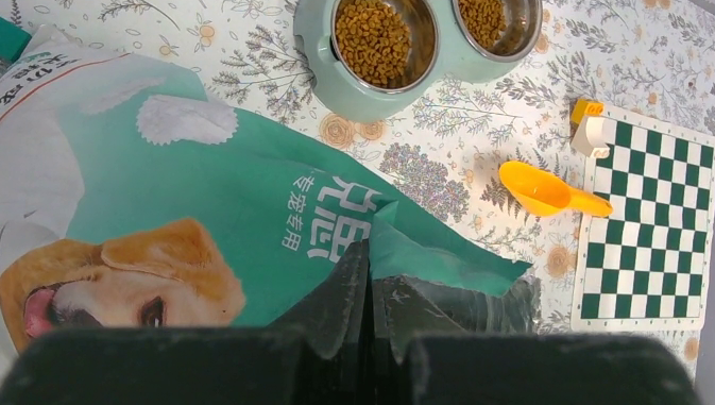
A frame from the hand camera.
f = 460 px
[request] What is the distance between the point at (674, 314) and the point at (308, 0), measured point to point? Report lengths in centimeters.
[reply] 75.0
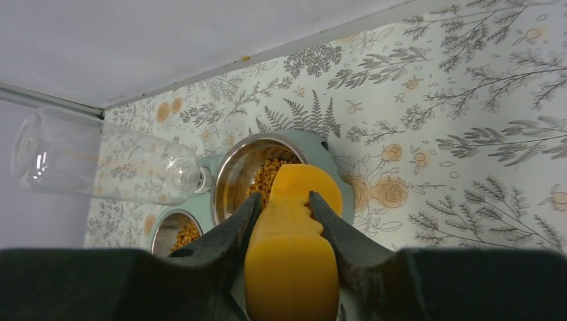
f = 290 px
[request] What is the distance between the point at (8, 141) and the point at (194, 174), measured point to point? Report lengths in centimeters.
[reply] 54.0
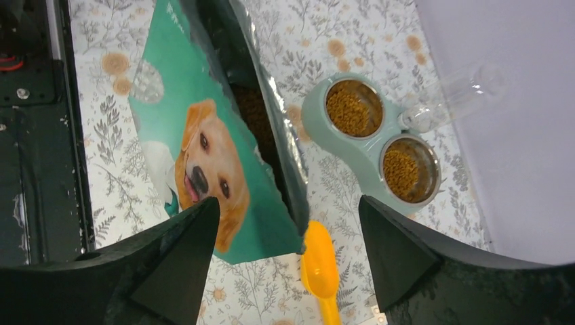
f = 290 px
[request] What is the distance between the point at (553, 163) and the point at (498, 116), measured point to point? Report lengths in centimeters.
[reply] 12.7
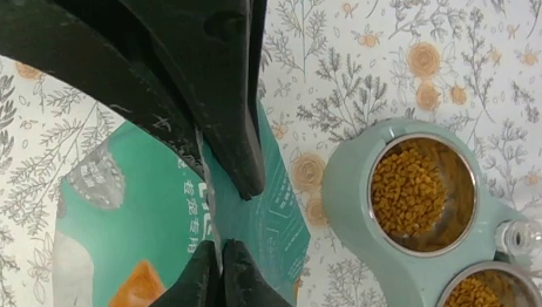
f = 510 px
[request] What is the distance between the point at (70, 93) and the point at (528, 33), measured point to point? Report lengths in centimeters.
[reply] 51.3
